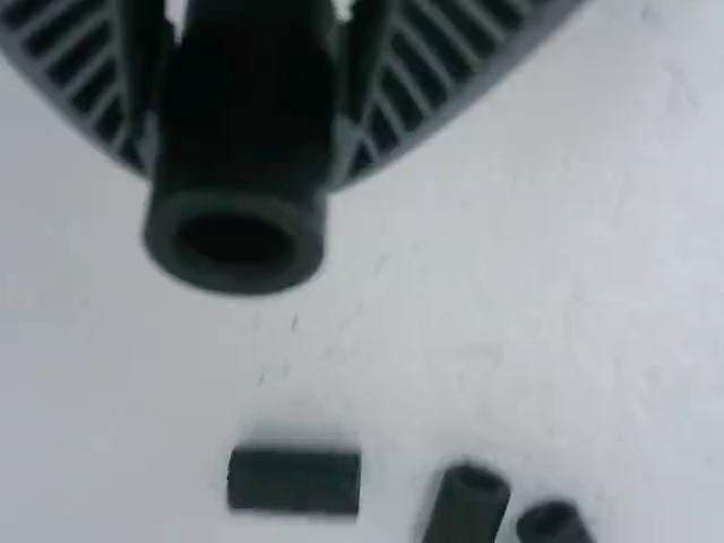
Work out how far point (x=252, y=468) is from point (x=341, y=522). Report lengths in cm. Digits only. Answer: 4.5
How far away does point (x=341, y=522) sit from the point where this was shot, in cm? Digits only. Answer: 22.6
i need the depth for point (x=252, y=468)
Report lengths in cm. Digits only. Answer: 23.0
